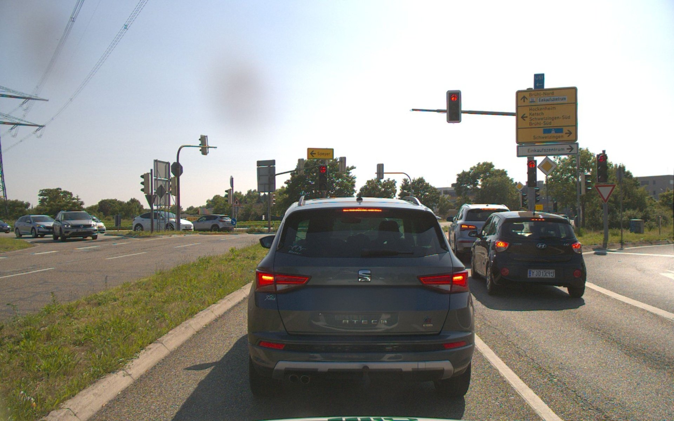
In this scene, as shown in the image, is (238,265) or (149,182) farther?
(149,182)

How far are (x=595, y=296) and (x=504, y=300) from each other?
1731mm

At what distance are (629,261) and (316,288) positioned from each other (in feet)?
49.9

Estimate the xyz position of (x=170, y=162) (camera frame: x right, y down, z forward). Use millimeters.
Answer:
(-10857, -2659, 35676)

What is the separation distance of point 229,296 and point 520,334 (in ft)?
15.2

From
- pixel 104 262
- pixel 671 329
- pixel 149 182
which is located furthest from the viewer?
pixel 149 182

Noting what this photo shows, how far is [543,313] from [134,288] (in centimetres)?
660

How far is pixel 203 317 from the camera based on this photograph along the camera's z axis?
748 cm

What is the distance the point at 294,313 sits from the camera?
13.0 ft

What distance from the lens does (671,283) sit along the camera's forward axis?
39.4 ft

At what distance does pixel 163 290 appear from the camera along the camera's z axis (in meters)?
9.40

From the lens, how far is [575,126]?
2396 cm

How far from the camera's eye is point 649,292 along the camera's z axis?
10.8 meters

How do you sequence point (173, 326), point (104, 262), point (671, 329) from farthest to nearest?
1. point (104, 262)
2. point (671, 329)
3. point (173, 326)

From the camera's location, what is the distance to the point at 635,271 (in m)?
14.1

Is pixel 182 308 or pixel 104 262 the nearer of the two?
pixel 182 308

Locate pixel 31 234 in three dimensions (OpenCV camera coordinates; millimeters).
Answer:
(-20798, 1747, 37883)

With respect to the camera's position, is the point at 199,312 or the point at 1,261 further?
the point at 1,261

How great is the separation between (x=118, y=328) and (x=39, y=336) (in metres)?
0.77

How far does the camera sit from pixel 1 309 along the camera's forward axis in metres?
8.40

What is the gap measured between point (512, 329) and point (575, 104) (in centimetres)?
1937

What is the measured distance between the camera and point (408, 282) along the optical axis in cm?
399

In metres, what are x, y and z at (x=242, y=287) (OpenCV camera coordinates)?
(-1.83, 1.39, 10.28)
